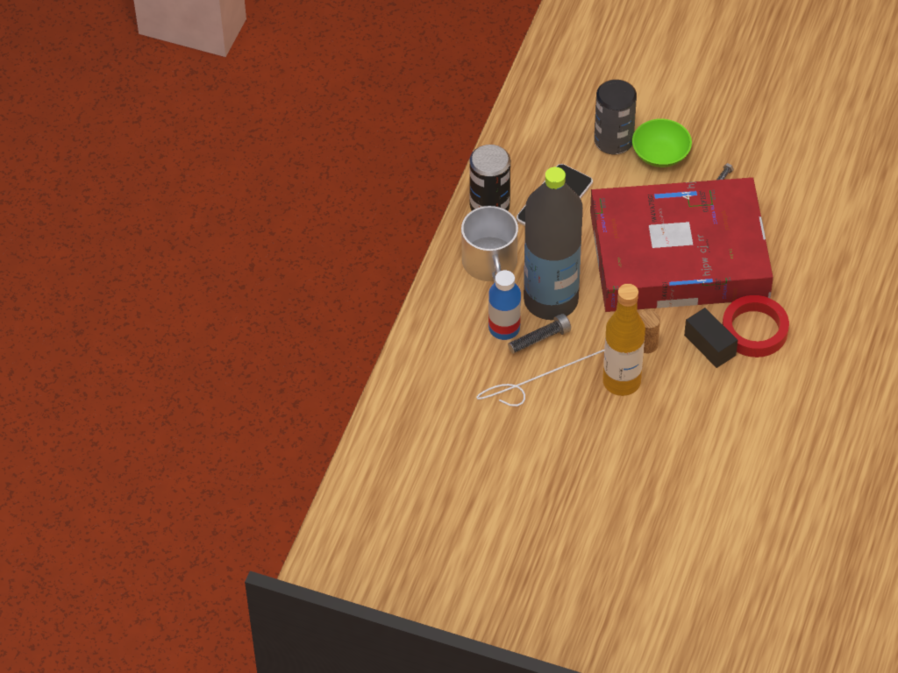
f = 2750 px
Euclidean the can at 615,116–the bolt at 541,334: 1.3 feet
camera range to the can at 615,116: 14.7 feet
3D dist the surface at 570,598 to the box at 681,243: 2.1 feet
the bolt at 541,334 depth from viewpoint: 14.2 feet
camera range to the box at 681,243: 14.4 feet
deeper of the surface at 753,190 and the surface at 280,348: the surface at 280,348
